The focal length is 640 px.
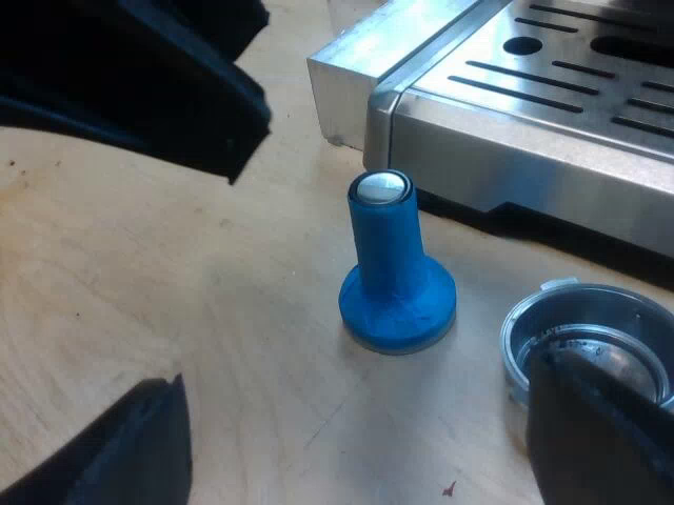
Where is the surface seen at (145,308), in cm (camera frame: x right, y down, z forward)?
(-9.7, 2.2, 31.3)

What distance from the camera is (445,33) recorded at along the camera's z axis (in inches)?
13.74

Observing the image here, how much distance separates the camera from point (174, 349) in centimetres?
29.1

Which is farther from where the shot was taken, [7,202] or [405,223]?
[7,202]

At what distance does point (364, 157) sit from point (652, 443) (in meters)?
0.27

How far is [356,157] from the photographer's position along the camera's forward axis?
375mm

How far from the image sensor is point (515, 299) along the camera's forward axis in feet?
0.92

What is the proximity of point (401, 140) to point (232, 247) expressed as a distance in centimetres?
10.3

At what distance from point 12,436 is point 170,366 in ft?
0.23

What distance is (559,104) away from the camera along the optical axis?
0.921 feet

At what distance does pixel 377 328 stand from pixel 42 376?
15.4cm

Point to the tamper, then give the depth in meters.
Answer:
(395, 268), 0.250 meters

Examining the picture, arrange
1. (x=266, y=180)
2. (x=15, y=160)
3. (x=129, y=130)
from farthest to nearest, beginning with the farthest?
(x=15, y=160), (x=266, y=180), (x=129, y=130)

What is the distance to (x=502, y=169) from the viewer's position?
0.28 metres

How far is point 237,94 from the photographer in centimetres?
14.3

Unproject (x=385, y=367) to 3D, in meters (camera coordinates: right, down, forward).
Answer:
(0.016, 0.043, 0.265)

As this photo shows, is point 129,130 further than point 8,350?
No

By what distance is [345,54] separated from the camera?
35.4 cm
